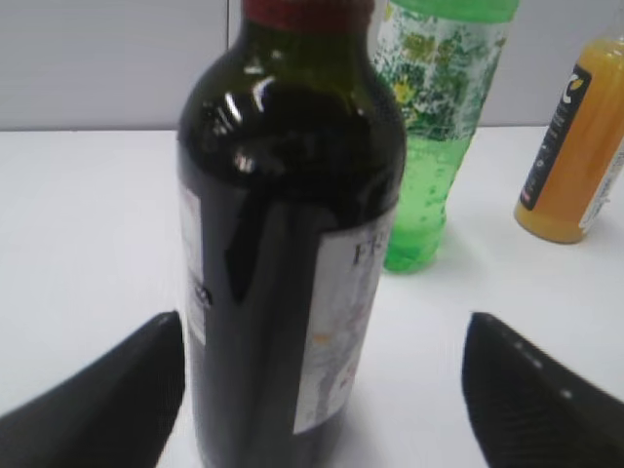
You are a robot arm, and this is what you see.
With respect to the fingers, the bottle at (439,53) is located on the right.
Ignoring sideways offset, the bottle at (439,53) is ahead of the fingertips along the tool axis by 13.0 cm.
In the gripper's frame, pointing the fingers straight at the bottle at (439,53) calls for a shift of 5.3 cm right and 6.7 cm up.
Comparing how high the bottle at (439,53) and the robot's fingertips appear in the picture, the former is higher.
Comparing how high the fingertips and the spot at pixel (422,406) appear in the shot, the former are higher.
